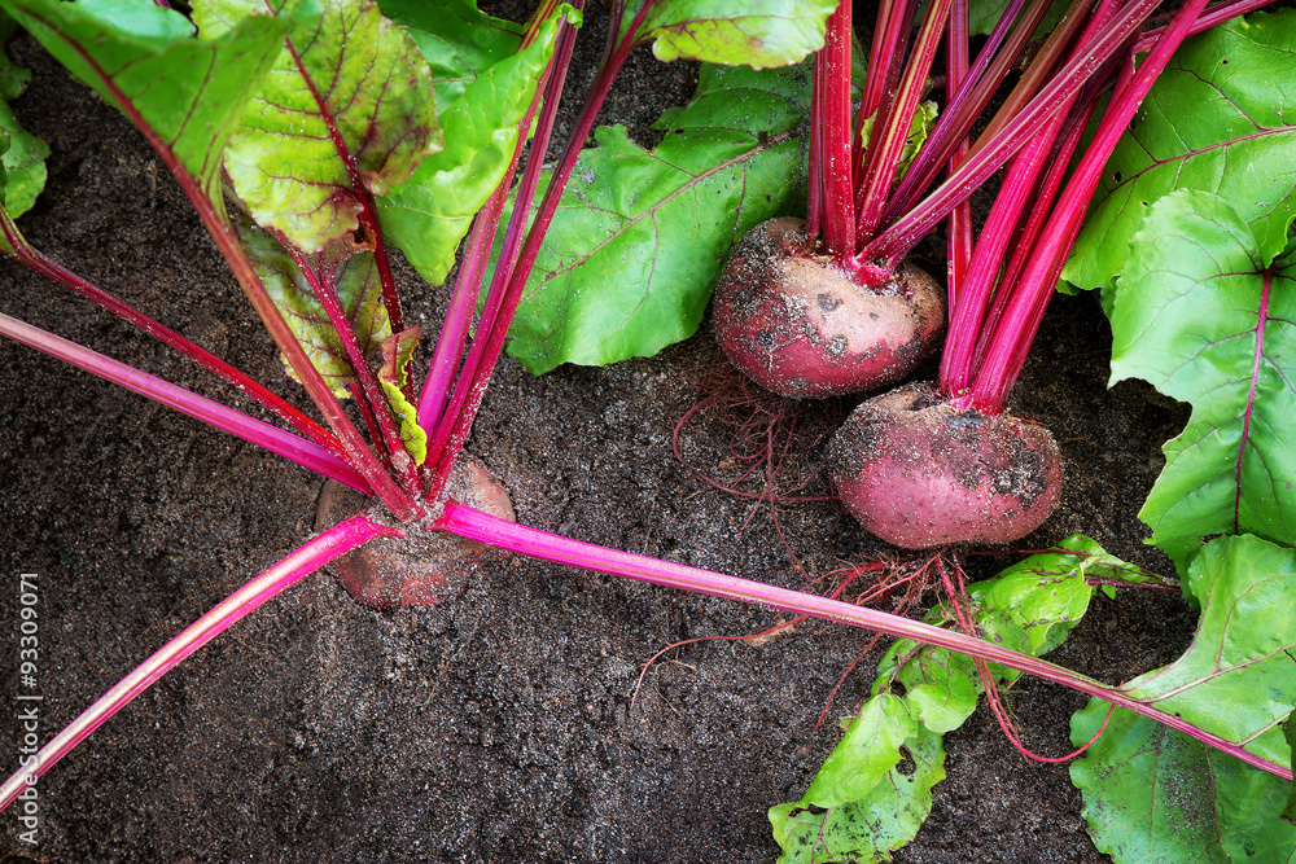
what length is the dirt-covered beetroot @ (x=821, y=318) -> approx. 0.069 m
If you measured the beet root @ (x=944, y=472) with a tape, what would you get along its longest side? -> approx. 0.071 m
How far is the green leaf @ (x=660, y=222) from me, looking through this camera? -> approx. 0.334 m
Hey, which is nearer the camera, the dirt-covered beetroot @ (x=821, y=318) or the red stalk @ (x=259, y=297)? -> the red stalk
